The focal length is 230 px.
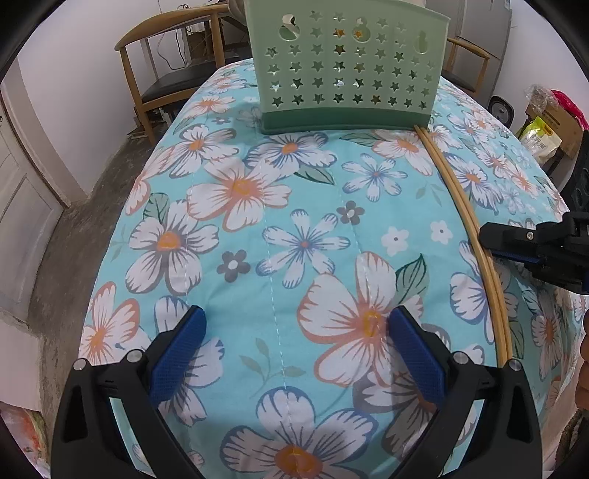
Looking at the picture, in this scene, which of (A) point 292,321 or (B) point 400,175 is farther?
(B) point 400,175

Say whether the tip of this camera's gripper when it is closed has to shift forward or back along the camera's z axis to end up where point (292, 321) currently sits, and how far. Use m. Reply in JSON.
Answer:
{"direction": "back", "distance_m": 0.029}

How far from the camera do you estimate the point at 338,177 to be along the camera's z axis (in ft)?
0.483

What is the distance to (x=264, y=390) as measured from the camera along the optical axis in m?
0.084

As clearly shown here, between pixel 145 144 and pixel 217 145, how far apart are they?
1.388 m

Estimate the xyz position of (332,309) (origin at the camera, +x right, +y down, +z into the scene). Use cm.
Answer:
(1.8, 2.9, 10.4)

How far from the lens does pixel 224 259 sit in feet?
0.381

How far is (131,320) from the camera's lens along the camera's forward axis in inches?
3.76

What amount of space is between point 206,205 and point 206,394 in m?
0.107

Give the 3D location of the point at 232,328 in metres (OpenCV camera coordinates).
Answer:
(-0.029, 0.037, 0.098)

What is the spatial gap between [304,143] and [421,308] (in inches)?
5.82

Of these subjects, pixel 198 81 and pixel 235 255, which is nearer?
pixel 235 255

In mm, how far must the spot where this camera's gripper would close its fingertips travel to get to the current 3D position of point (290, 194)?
69

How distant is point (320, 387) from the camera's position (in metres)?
0.085

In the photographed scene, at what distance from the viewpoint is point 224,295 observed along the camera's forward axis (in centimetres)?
10.6

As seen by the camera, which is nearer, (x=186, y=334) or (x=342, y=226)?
(x=186, y=334)

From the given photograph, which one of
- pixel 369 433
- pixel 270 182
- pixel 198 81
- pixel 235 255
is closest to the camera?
pixel 369 433

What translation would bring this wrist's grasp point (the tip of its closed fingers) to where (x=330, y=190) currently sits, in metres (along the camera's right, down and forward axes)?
(0.023, -0.072, 0.011)

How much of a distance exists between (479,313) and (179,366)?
0.154 metres

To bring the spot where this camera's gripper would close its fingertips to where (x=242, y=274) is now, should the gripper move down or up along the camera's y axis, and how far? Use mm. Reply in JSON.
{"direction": "up", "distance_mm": 22}

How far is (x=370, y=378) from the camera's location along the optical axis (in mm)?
85

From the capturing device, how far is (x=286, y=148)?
16.8cm

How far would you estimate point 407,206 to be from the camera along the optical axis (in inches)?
5.21

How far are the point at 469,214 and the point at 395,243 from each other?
7.2 centimetres

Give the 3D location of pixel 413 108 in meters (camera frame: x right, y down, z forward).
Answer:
(0.119, -0.140, 0.172)

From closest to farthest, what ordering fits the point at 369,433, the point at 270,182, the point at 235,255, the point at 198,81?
the point at 369,433 → the point at 235,255 → the point at 270,182 → the point at 198,81

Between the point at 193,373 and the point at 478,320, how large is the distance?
151mm
